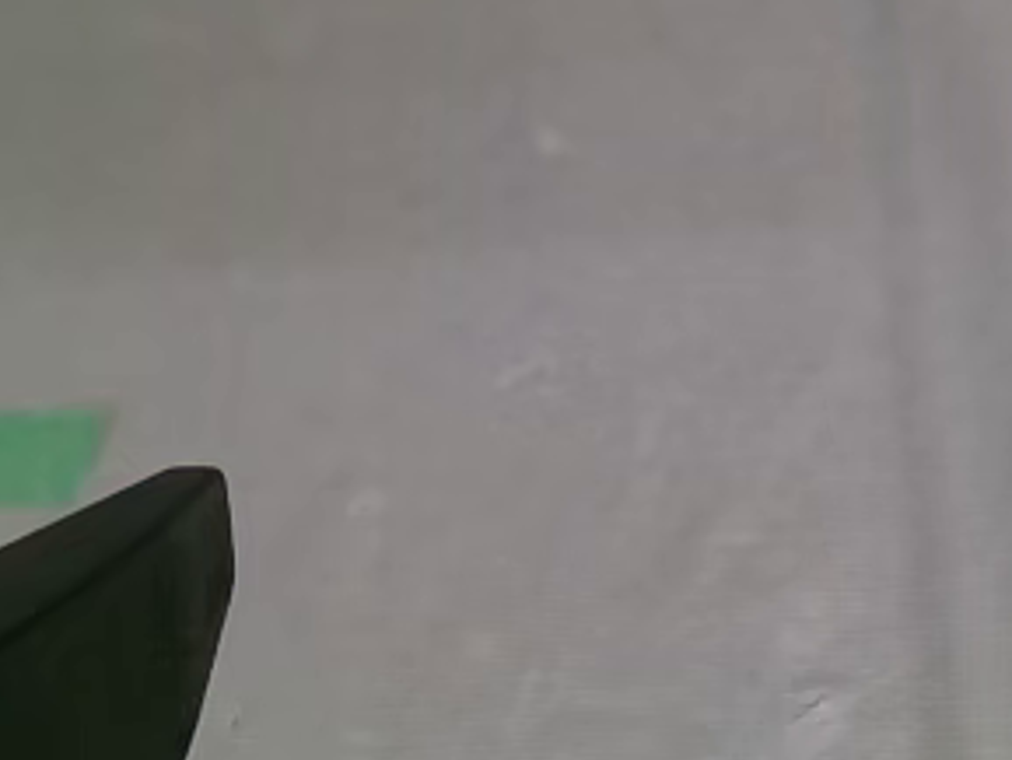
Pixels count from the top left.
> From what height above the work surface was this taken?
10.8 in
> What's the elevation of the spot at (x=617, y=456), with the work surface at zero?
0.0 in
